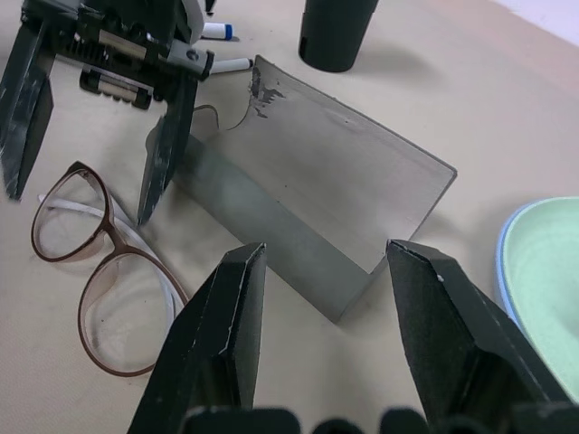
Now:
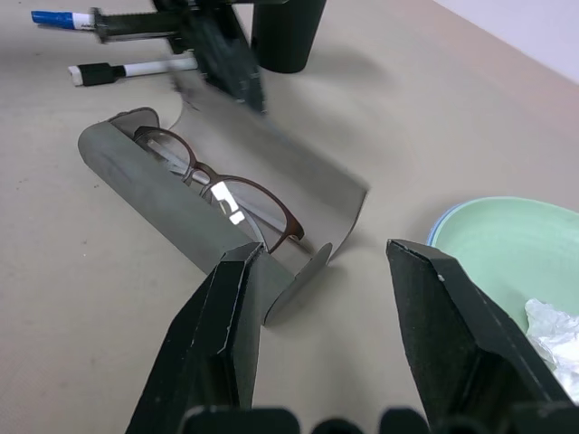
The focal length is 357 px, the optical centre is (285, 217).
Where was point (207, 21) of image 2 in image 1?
moved
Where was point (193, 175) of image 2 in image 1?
moved
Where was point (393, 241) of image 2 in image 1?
on the gripper
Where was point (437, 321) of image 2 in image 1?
on the gripper
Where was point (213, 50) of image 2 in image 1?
moved
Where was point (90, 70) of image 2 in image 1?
moved
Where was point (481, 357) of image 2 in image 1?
on the gripper
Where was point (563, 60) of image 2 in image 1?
out of view
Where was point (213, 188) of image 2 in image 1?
moved
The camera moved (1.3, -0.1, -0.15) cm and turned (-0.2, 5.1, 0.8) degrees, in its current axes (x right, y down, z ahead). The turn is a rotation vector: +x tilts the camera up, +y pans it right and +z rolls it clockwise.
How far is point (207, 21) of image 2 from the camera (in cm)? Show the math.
Match in image 1: it moved, so can't triangulate
Depth ≈ 20.1 cm
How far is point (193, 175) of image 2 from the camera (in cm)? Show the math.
Match in image 1: it moved, so can't triangulate
Depth ≈ 22.1 cm
